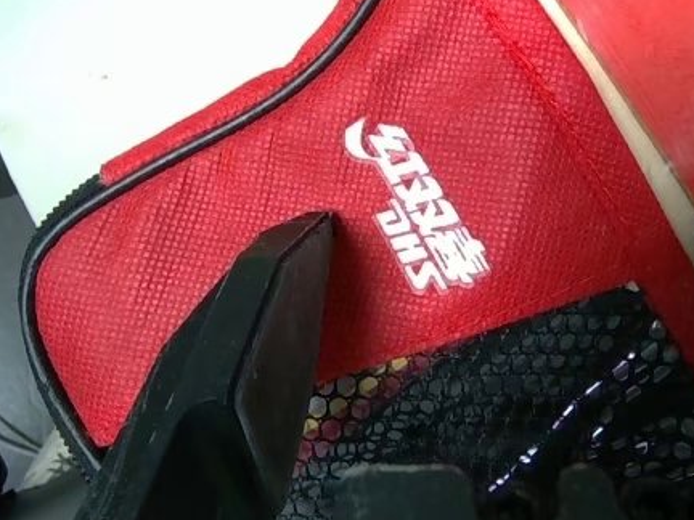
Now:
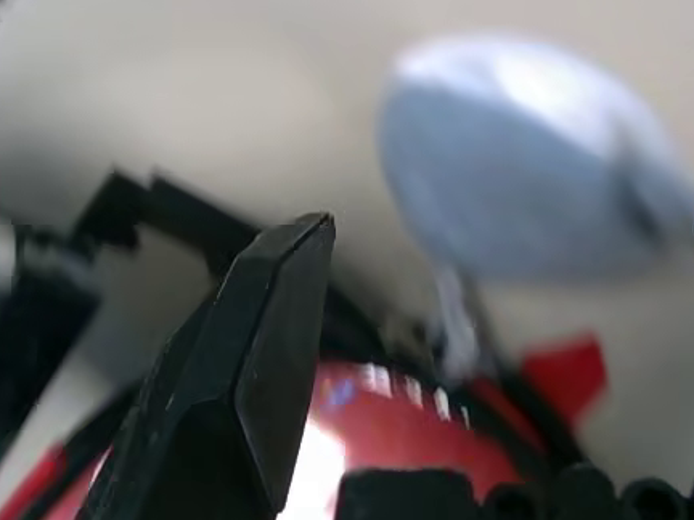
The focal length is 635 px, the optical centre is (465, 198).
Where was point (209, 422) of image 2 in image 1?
on the gripper
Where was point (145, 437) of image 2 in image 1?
on the gripper
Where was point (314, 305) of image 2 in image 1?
on the gripper
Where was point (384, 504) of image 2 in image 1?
on the gripper
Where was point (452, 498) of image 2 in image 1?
on the gripper
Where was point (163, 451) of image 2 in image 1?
on the gripper
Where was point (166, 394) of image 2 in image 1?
on the gripper
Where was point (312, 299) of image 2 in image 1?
on the gripper
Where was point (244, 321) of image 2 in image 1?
on the gripper
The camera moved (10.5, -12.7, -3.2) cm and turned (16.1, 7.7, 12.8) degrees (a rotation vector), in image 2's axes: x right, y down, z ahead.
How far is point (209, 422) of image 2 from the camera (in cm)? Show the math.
Same point in image 1: it moves with the camera, so can't triangulate
Depth ≈ 7.6 cm
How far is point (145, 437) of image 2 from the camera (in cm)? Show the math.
Same point in image 1: it moves with the camera, so can't triangulate
Depth ≈ 7.1 cm
